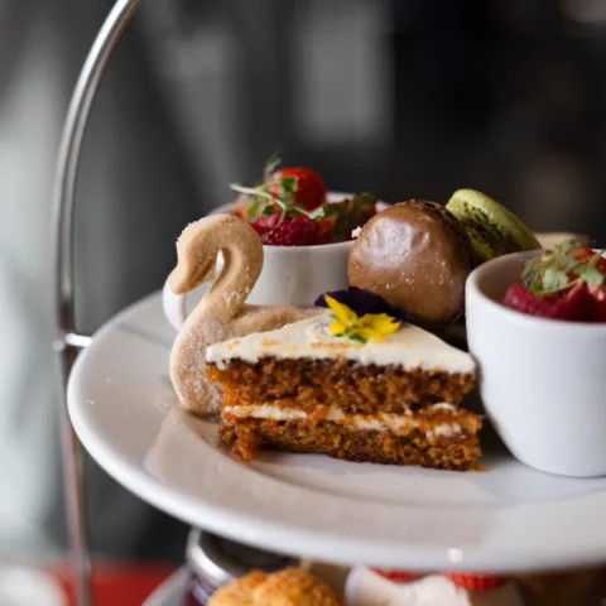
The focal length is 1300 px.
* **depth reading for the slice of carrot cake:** 15.6 inches
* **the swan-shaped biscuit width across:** 1.8 inches
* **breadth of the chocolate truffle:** 1.5 inches
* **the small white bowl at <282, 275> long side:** 3.3 inches
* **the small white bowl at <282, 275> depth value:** 17.6 inches
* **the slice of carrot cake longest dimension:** 3.3 inches
